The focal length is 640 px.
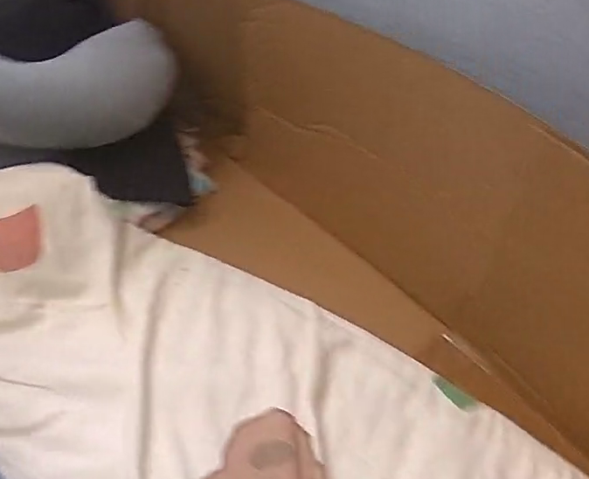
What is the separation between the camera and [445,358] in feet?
1.827

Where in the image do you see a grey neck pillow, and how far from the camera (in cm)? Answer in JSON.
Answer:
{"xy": [27, 79], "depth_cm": 55.6}

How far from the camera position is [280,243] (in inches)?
25.40

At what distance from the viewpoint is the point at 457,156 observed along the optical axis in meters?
0.505

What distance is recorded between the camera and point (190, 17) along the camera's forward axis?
0.646 m

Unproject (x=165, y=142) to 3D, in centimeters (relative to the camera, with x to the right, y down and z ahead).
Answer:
(-13.2, -10.4, 66.8)

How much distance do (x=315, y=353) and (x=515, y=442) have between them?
0.592 ft

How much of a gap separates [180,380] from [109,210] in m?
0.181

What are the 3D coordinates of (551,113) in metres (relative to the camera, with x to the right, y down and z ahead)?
(0.201, -0.101, 0.468)

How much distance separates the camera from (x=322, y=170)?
637 millimetres

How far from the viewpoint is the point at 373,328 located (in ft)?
1.894

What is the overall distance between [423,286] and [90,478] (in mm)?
338

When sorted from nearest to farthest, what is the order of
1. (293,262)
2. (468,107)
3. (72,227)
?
(468,107), (72,227), (293,262)

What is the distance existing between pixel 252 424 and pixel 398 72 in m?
0.299

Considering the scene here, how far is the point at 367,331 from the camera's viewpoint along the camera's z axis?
1.884 ft

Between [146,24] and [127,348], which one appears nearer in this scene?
[127,348]

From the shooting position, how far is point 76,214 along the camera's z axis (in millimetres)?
555

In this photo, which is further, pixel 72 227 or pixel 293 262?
pixel 293 262
